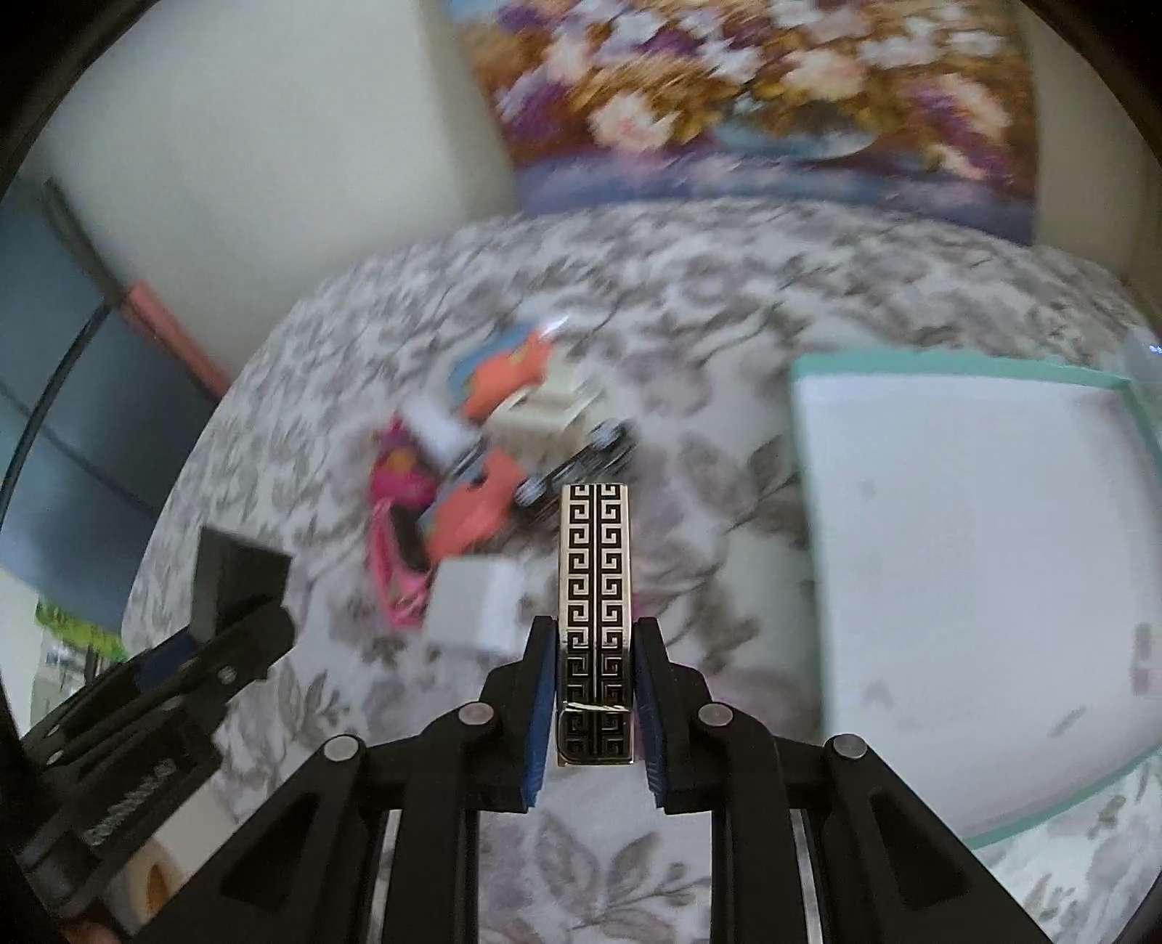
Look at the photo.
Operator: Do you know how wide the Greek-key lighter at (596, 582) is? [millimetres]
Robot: approximately 19 millimetres
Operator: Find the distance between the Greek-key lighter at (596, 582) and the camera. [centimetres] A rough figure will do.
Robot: approximately 12 centimetres
